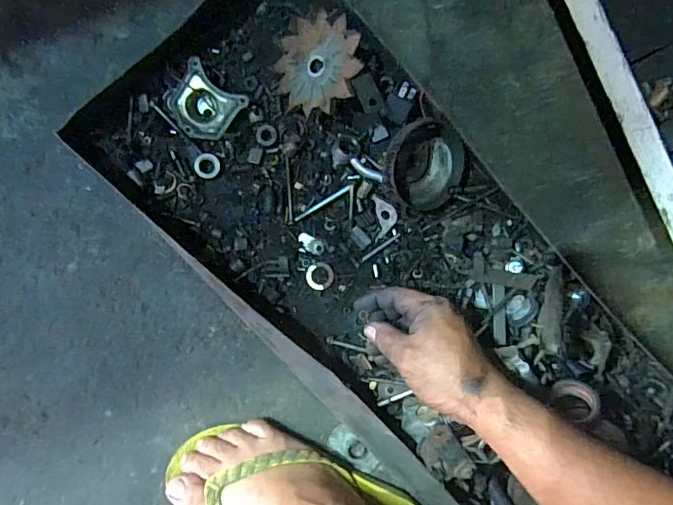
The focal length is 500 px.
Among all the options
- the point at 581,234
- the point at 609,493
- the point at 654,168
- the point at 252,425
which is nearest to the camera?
the point at 609,493

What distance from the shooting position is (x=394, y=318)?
0.497 metres

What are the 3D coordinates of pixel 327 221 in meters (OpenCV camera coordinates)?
(-0.010, -0.034, 0.552)

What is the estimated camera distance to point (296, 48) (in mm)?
529

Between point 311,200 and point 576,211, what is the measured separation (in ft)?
1.017

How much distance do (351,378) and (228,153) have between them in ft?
0.923

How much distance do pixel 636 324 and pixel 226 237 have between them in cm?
48.1

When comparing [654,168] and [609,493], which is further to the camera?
[654,168]

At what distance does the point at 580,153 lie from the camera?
0.583m

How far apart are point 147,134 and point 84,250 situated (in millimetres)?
149

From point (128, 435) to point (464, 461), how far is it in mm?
357

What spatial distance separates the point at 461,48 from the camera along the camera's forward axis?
57.4 centimetres

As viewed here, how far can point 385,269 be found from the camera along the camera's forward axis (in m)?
0.555

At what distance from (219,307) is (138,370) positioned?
4.44 inches

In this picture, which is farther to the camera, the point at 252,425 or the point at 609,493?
the point at 252,425

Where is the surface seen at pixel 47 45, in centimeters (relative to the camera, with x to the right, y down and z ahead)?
(-32.6, -23.3, 54.9)

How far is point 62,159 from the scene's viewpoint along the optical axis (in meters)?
0.546

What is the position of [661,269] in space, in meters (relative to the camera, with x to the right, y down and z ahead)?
(0.376, 0.020, 0.593)

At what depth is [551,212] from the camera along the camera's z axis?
586mm

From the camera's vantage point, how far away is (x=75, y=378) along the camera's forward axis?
0.544 meters

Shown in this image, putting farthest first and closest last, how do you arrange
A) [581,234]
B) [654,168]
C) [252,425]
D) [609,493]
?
[581,234] > [252,425] > [654,168] > [609,493]

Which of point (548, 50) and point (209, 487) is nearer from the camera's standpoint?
point (209, 487)

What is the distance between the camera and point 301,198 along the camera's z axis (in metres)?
0.548
